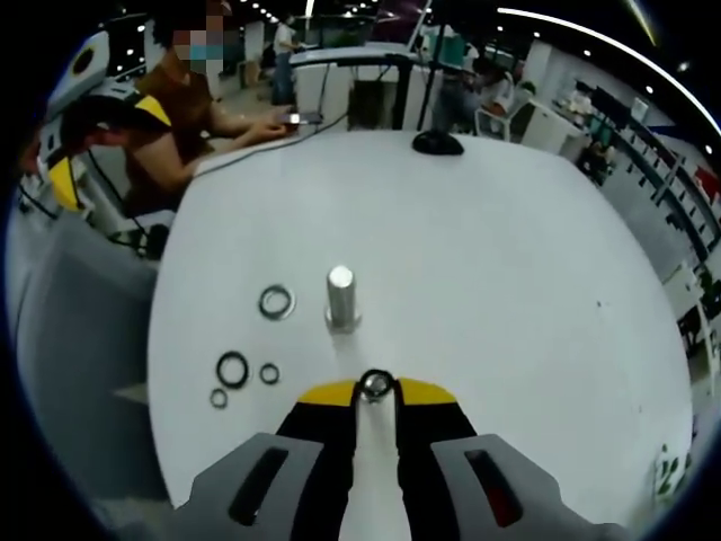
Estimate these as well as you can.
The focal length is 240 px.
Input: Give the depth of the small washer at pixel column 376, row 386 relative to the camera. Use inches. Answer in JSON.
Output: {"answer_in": 4.8}
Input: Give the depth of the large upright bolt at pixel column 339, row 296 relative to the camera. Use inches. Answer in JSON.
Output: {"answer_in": 6.3}
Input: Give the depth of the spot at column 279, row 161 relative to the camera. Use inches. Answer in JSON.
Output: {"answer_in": 13.8}
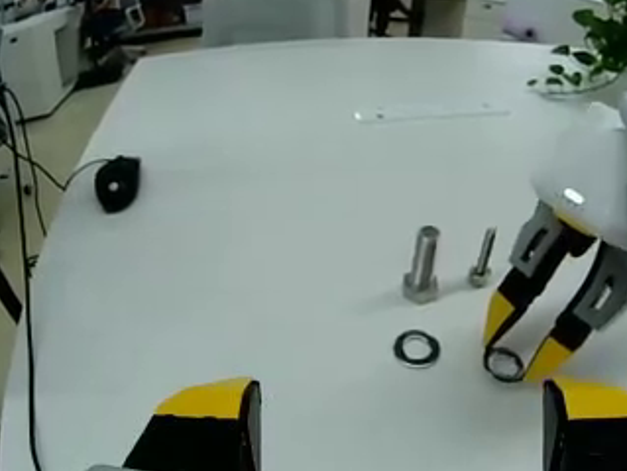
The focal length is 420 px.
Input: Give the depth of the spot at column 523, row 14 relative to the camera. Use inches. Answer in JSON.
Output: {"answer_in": 119.6}
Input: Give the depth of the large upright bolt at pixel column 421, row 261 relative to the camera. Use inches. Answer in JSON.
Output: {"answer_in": 12.9}
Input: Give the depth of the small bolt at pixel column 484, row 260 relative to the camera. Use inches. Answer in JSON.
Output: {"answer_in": 13.8}
